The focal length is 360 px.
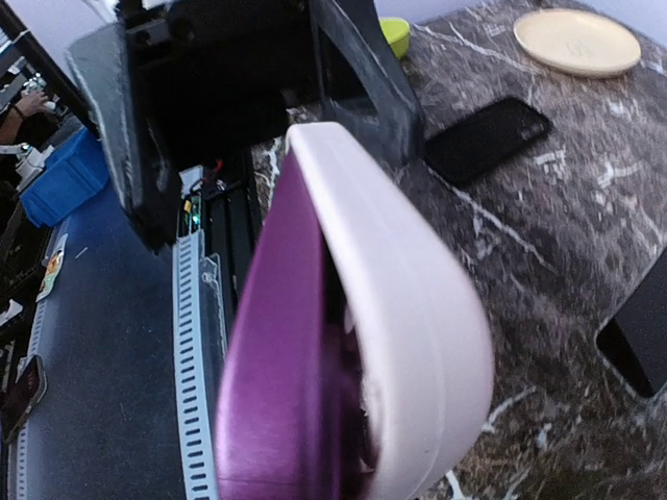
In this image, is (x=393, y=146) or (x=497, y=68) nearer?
(x=393, y=146)

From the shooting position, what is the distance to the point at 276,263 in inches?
2.23

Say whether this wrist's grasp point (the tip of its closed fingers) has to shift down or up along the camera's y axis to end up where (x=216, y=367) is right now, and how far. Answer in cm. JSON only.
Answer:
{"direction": "down", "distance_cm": 5.9}

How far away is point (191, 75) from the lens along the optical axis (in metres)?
0.115

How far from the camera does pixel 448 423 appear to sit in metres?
0.048

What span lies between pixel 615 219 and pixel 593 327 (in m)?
0.112

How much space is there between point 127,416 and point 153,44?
0.369m

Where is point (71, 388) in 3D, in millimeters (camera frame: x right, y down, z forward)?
(-342, 185, 376)

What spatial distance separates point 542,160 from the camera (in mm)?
315

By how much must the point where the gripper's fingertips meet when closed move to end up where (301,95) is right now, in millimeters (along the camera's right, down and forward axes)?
(-9, -116, 43)

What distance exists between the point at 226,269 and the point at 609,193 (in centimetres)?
40.7

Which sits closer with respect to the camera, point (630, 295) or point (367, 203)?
point (367, 203)

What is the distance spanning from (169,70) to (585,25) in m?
0.630

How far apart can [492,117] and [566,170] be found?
113mm

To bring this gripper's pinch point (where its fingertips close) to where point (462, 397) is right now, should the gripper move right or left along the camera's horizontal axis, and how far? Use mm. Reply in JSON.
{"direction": "right", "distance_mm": 21}

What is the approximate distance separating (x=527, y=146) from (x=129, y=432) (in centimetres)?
52.5

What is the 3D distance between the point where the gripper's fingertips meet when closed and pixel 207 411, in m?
0.248

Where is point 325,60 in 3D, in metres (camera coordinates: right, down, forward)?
(0.001, -0.068, 0.117)

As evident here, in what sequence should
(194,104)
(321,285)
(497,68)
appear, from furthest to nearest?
(497,68), (194,104), (321,285)

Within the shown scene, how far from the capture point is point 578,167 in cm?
29.4

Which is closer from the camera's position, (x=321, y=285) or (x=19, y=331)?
(x=321, y=285)

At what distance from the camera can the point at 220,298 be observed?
36.2cm

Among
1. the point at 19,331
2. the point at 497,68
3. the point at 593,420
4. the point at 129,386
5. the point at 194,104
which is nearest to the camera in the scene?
the point at 194,104

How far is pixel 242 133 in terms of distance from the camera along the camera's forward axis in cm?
14.0

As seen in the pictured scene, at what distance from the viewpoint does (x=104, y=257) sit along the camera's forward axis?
1.634 feet

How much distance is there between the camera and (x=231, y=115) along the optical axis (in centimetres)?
13.3

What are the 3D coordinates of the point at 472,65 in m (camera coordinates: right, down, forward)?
(0.215, -0.269, 0.439)
